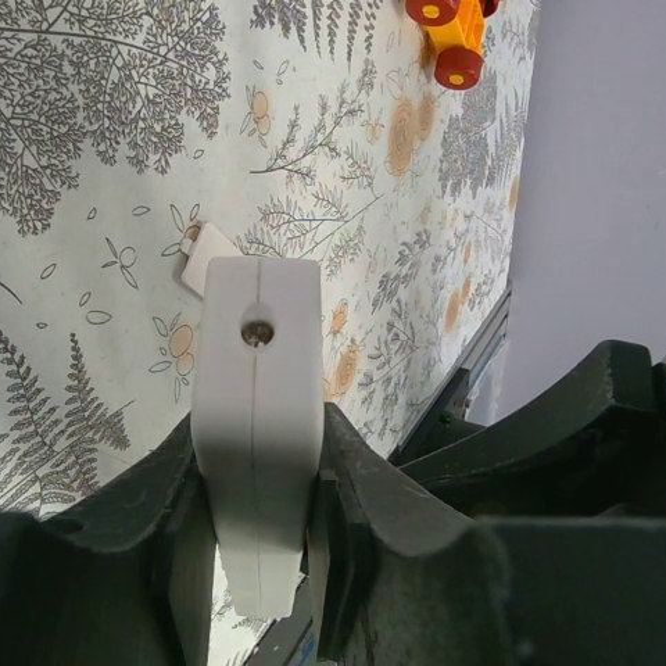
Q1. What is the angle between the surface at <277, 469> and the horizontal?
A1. roughly 62 deg

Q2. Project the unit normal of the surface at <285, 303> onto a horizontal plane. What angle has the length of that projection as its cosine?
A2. roughly 22 deg

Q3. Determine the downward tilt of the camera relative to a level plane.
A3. roughly 24 deg

